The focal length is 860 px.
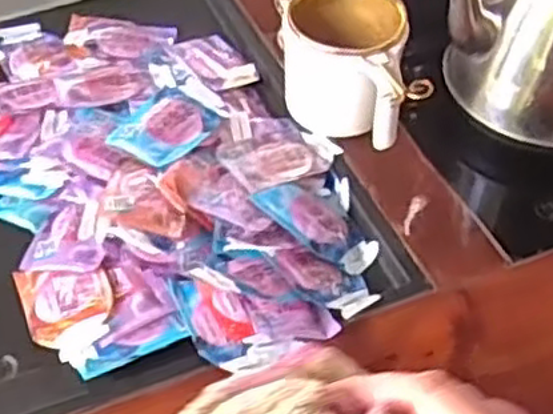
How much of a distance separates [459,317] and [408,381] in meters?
0.139

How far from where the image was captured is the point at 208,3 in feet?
2.227

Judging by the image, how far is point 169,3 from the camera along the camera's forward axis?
2.227 feet

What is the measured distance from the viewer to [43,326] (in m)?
0.458

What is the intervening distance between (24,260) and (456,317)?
0.247 meters

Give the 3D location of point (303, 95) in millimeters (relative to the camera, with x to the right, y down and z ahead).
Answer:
(17, -72, 561)

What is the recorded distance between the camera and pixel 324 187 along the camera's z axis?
545mm

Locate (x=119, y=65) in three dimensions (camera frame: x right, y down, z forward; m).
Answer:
(-0.106, -0.095, 0.584)

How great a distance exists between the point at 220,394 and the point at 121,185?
7.39 inches

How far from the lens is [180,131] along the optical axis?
1.747ft

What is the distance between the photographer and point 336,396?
0.333 m

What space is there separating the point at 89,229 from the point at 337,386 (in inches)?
7.65

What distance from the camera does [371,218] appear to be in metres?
0.525

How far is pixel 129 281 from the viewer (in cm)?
47.2

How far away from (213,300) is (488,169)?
0.775 feet

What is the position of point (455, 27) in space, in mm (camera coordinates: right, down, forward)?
(107, -108, 523)

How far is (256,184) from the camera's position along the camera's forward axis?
51.9cm
